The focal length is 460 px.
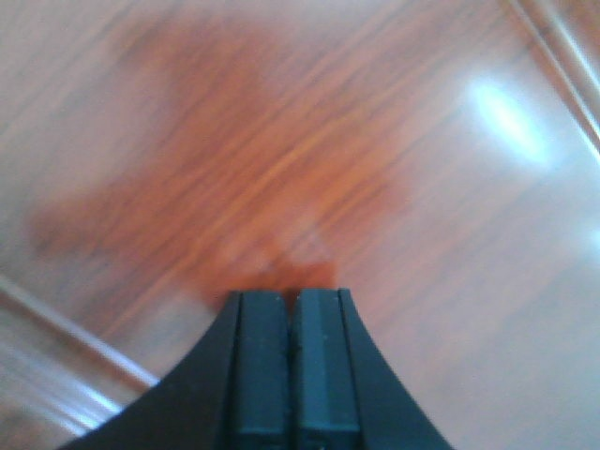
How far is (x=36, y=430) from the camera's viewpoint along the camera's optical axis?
0.127 meters

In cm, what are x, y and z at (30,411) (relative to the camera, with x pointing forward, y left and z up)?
(12.6, 7.0, -5.6)

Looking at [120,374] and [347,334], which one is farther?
[120,374]

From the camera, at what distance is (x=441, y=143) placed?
0.126 metres

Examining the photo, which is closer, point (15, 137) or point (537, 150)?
point (15, 137)

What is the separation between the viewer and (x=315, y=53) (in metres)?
0.115

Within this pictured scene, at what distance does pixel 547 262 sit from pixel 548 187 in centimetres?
2.3

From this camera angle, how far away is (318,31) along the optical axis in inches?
4.49

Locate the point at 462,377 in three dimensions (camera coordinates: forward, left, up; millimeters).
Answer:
(146, -54, -54)

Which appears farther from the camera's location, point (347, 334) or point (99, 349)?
point (99, 349)

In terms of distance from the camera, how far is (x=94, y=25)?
10.6 centimetres

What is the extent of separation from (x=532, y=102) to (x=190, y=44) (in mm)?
91

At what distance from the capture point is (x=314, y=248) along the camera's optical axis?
12.8cm

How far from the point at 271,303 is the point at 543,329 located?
9.0cm

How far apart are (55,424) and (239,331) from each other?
0.230ft

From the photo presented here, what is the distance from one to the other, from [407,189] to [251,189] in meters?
0.043

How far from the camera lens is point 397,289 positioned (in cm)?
13.6

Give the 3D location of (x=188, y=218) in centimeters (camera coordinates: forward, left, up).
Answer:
(12.1, 2.6, -0.4)

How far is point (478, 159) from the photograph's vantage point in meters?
0.129

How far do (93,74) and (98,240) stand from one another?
4.1cm

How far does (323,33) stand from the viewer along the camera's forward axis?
0.114 metres
